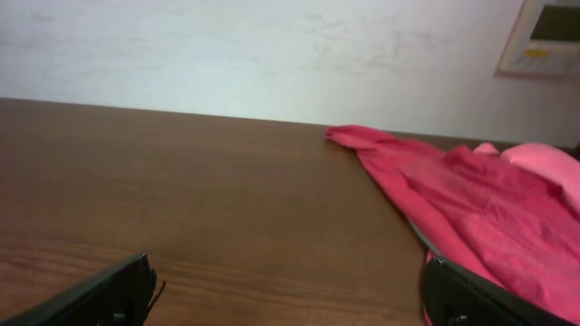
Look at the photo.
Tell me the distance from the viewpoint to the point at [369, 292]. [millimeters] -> Around 283 mm.
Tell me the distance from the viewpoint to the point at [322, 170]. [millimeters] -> Around 471 mm.
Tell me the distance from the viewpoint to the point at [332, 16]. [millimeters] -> Around 520 mm.
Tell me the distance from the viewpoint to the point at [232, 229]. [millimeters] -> Around 348 mm.
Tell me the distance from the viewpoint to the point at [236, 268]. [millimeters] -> Around 300 mm.
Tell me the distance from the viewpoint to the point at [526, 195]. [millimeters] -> Around 346 mm.
